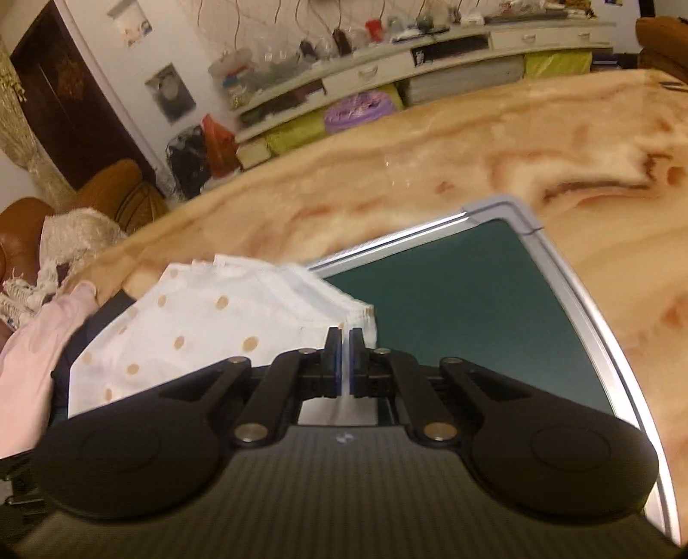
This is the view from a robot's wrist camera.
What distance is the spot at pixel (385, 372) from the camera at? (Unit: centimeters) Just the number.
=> 9.6
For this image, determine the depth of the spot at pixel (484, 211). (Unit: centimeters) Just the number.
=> 22.1
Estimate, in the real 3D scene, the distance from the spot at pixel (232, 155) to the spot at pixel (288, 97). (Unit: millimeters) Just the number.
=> 455
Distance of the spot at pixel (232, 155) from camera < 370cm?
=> Yes.
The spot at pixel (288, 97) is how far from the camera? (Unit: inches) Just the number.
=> 59.4
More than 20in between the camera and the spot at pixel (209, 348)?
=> No.
